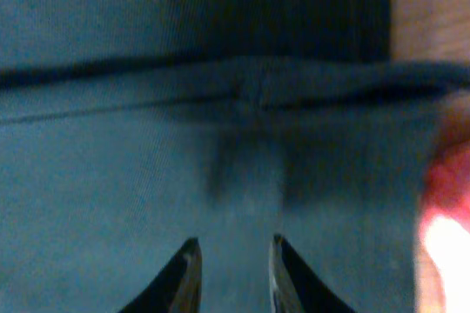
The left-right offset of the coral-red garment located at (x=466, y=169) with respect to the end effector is 0.071 m to the right.
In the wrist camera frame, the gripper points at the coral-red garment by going up.
